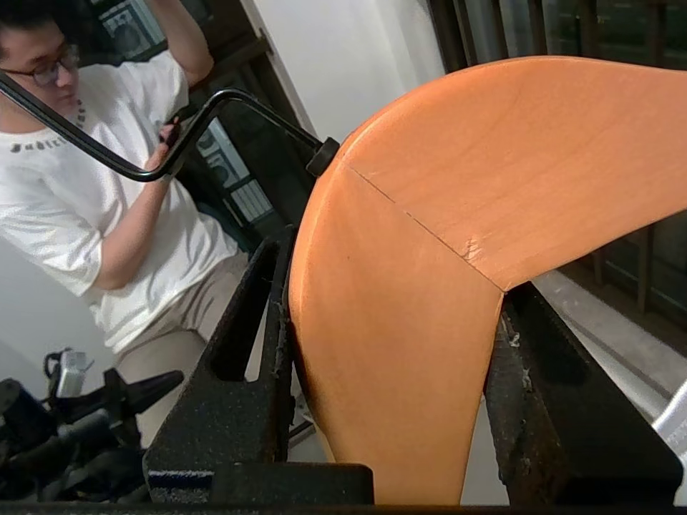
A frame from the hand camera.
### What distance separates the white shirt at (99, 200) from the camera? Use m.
It's about 1.059 metres away.

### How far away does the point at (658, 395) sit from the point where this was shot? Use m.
Around 1.087 metres.

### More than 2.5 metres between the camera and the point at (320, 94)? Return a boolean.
False

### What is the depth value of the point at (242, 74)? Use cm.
It's roughly 133.7 centimetres from the lens.

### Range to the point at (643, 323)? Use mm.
Somewhere near 1104 millimetres.

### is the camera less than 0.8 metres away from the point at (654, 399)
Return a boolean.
False

